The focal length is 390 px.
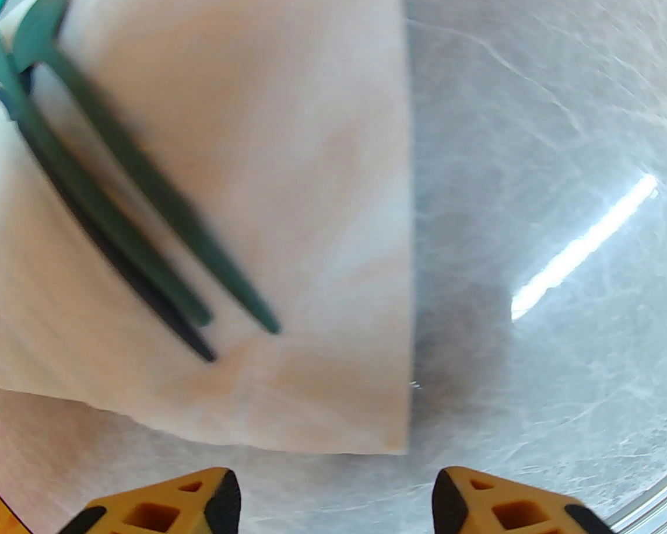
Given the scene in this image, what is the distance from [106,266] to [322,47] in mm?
97

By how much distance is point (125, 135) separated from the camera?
0.10m

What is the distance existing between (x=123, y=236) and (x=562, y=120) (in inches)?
5.05

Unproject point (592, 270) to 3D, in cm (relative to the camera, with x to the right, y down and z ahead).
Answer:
(7.1, 0.0, 8.9)

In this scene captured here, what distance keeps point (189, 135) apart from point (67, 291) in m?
0.08

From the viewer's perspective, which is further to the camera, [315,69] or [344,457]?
[344,457]

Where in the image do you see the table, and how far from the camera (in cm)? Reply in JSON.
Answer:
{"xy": [533, 150], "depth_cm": 8.5}

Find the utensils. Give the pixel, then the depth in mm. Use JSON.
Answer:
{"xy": [147, 178], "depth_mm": 101}

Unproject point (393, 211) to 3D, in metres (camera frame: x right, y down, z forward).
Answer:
(0.015, -0.014, 0.095)

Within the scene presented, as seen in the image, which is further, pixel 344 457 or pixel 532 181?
pixel 344 457

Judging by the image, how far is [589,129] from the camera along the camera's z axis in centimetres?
8.0

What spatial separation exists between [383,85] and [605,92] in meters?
0.06

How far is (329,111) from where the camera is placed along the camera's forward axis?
92 mm

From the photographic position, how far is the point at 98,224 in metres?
0.11

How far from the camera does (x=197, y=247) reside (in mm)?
105

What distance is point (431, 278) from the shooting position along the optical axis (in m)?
0.10

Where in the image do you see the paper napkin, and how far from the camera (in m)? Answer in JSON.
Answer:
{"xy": [312, 195], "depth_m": 0.098}

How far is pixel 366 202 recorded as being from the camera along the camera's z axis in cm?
9.6

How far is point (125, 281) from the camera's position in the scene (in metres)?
0.11
